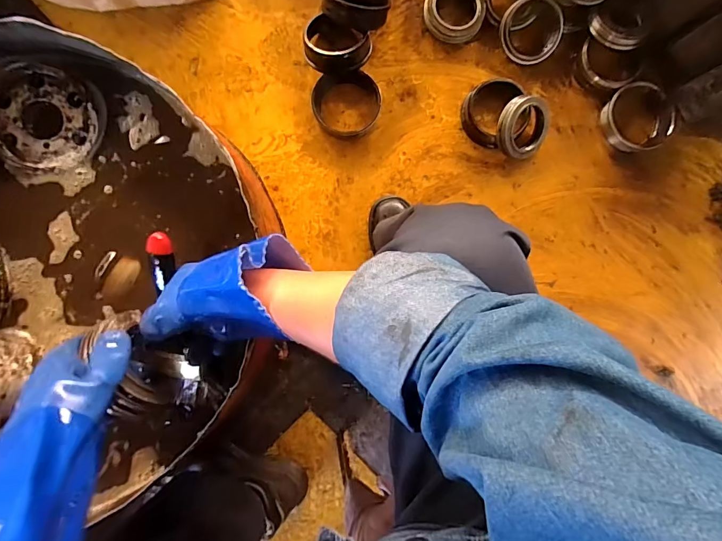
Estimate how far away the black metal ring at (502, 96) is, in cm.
73.5
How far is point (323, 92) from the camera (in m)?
0.735
